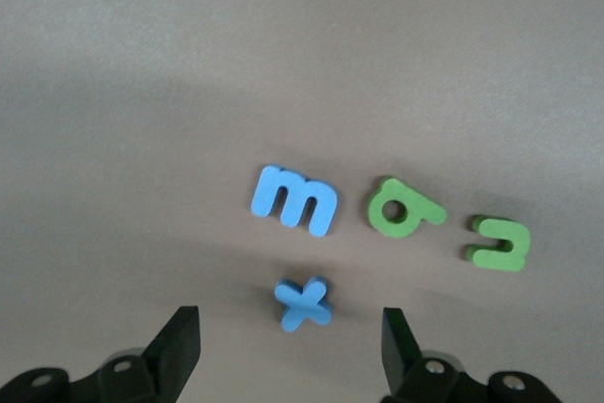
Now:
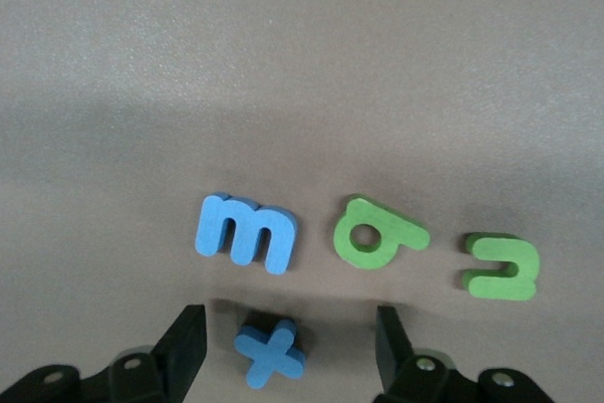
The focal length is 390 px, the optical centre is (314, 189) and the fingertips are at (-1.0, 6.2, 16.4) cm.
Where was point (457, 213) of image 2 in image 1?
[468, 198]
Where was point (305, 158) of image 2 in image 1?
[350, 142]
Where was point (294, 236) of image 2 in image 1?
[336, 206]
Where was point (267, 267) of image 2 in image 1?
[310, 230]
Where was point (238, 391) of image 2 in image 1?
[272, 333]
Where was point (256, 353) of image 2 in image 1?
[292, 301]
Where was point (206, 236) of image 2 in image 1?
[261, 200]
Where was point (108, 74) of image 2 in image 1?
[187, 54]
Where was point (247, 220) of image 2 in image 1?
[298, 189]
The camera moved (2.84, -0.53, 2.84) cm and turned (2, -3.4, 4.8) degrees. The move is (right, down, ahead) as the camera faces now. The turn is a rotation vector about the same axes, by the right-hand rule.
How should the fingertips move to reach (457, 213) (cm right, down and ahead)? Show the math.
Same point in image 1: (468, 198)
Lens distortion: small
Corrected for the turn = (468, 198) rotated by (-2, 3.4, -4.8) degrees = (496, 198)
Shift in x = 496 - 457 = 39 px
Pixels from centre = 496 - 314 = 182 px
Depth = (focal length × move right - pixels from centre × move ahead) / shift = (390 × 2.84 - 182 × 2.84) / 39 = (1107.6 - 516.88) / 39 = 590.72 / 39 = 15.1 cm
Right of the camera = (x - centre x) × depth / focal length = (457 - 314) × 15.1 / 390 = 5.5 cm
Down from the camera = (y - centre y) × depth / focal length = (213 - 189) × 15.1 / 390 = 0.9 cm
Offset = (right, down, depth) - fingertips = (5.5, 0.9, 15.1) - (-1.0, 6.2, 16.4) = (6.5, -5.3, -1.3) cm
Between the fingers? no
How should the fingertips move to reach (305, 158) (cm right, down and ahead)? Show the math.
Same point in image 1: (350, 142)
Lens distortion: small
Corrected for the turn = (350, 142) rotated by (-2, 3.4, -4.8) degrees = (370, 152)
Shift in x = 370 - 305 = 65 px
Pixels from centre = 370 - 314 = 56 px
Depth = (focal length × move right - pixels from centre × move ahead) / shift = (390 × 2.84 - 56 × 2.84) / 65 = (1107.6 - 159.04) / 65 = 948.56 / 65 = 14.6 cm
Right of the camera = (x - centre x) × depth / focal length = (305 - 314) × 14.6 / 390 = -0.3 cm
Down from the camera = (y - centre y) × depth / focal length = (158 - 189) × 14.6 / 390 = -1.2 cm
Offset = (right, down, depth) - fingertips = (-0.3, -1.2, 14.6) - (-1.0, 6.2, 16.4) = (0.7, -7.4, -1.8) cm
Between the fingers? no
